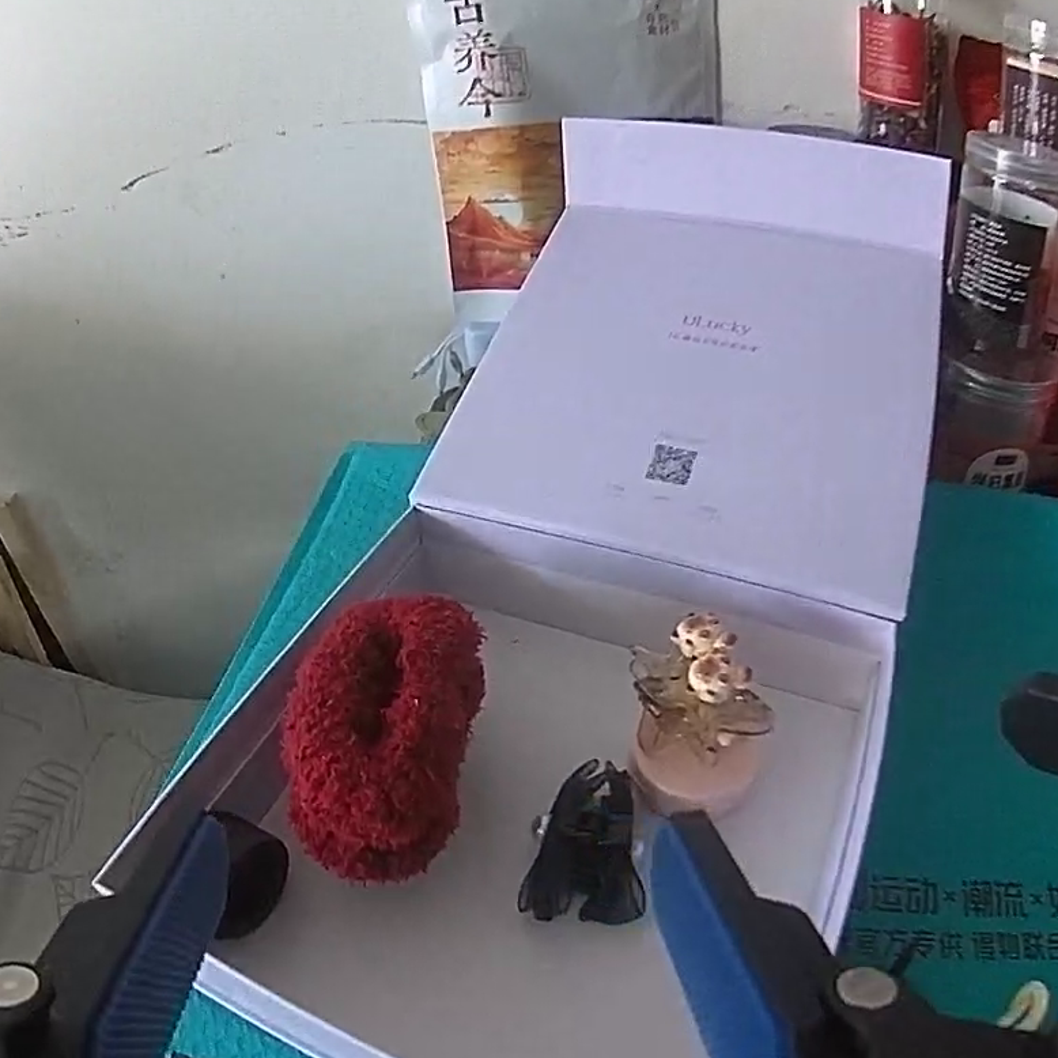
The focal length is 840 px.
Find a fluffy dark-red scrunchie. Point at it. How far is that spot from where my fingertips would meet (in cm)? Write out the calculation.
Where the fingertips would meet: at (438, 813), depth: about 13.1 cm
Fluffy dark-red scrunchie: at (388, 694), depth: about 28.9 cm
Forward = object depth - fingertip depth = 28.9 - 13.1 = 15.8 cm
Right of the fingertips: about -1.8 cm
Down from the fingertips: about 0.0 cm
Straight-line distance = sqrt(forward^2 + right^2 + down^2) = sqrt(15.8^2 + (-1.8)^2 + 0.0^2) = 15.9 cm
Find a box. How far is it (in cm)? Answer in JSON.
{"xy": [698, 412], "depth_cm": 36.6}
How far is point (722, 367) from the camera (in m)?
0.374
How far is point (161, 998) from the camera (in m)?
0.085
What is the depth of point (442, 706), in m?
0.274
